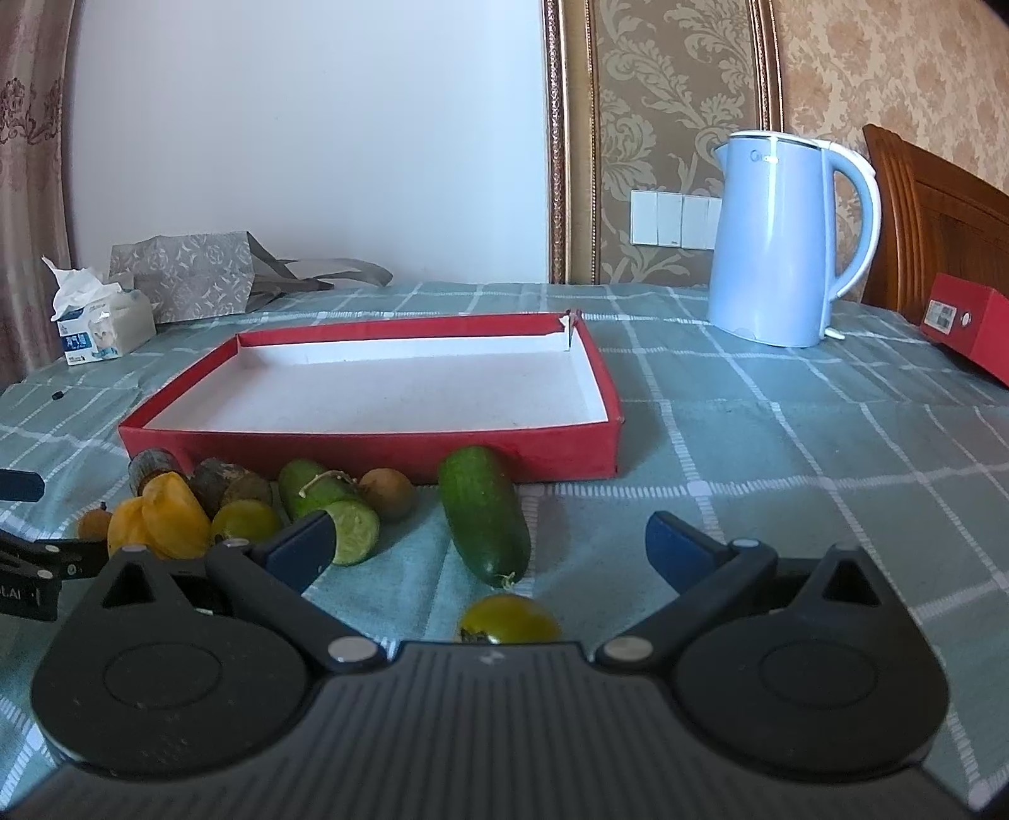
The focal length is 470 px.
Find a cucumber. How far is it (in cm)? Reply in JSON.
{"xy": [478, 494], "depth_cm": 19.8}
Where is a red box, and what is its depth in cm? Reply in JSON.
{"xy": [355, 397], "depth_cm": 34.2}
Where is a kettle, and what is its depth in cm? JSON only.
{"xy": [775, 283], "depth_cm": 42.2}
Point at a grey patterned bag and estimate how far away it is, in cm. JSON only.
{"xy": [197, 274], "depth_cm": 56.9}
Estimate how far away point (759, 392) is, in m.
0.34
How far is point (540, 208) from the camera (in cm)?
79.0
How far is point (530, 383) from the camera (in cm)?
35.2
